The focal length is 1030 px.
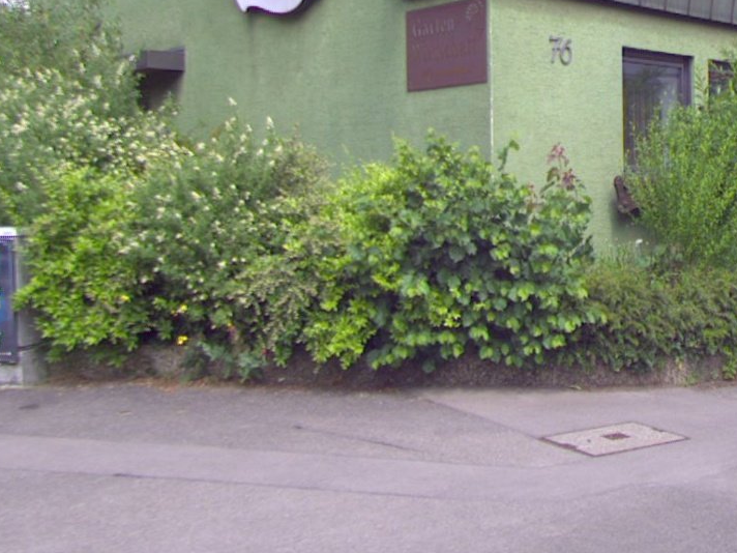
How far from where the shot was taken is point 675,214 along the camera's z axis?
8277 mm

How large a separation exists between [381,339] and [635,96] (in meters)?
5.56

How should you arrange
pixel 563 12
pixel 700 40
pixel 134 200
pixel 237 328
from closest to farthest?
1. pixel 237 328
2. pixel 134 200
3. pixel 563 12
4. pixel 700 40

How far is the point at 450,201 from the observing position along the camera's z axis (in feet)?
24.7

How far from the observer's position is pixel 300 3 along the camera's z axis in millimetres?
11992

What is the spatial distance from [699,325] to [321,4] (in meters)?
6.12

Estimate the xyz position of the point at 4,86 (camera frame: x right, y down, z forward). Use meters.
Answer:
(-3.18, -1.64, 9.65)

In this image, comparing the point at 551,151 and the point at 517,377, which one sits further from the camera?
the point at 551,151

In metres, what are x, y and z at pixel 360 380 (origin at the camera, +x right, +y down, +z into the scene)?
(-0.03, 0.75, 7.87)

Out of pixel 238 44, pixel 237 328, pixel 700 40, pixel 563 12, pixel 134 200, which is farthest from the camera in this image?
pixel 238 44

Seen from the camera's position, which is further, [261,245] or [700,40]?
[700,40]

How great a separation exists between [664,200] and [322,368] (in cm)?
308

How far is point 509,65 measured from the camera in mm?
9781

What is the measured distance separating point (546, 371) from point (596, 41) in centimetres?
434

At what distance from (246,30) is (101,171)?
432cm

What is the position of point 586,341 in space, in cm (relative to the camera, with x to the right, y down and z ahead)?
(165, 47, 764)

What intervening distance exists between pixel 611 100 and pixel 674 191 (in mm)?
2657

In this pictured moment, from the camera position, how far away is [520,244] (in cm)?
746

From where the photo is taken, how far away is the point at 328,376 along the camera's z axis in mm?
7910

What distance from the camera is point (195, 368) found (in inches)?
318

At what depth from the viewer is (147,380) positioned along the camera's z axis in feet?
26.4

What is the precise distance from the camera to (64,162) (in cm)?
890

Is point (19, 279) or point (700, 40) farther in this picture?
point (700, 40)
